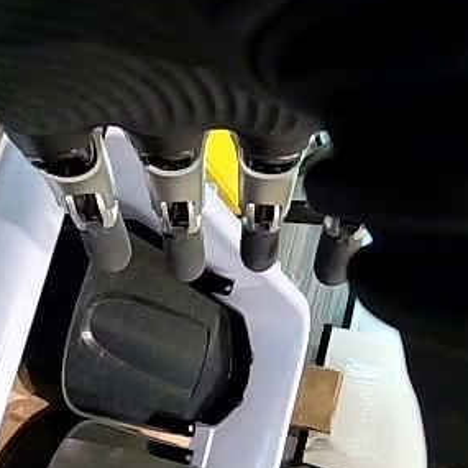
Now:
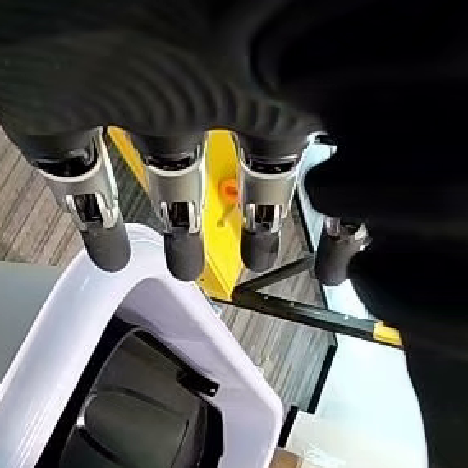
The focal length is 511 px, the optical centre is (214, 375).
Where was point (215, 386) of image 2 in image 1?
[230, 283]
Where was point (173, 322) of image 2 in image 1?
hidden
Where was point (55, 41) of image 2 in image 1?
on the gripper
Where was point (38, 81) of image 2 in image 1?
on the gripper
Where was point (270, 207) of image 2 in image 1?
on the gripper
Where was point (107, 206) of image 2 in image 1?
on the gripper
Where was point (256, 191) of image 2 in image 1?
on the gripper
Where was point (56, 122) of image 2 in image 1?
on the gripper
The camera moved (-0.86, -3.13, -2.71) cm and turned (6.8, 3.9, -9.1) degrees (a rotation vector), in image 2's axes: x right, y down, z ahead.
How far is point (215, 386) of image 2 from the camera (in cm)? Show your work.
Match in image 1: (230, 283)
Lens distortion: small
With the camera's turn undone = (230, 283) rotated by (-6.8, -3.9, 9.1) degrees = (205, 345)
Disparity in y = 345 - 386 = -41 px
Pixels from centre = 345 - 375 = -30 px
Depth = (focal length * move down - pixels from centre * move ahead) / disparity = (511 * (-3.13) - (-30) * (-2.71)) / (-41) = (-1599.43 - 81.3) / (-41) = -1680.73 / (-41) = 41.0 cm
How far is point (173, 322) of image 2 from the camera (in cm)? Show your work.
Match in image 1: hidden, so can't triangulate
Depth ≈ 33.0 cm
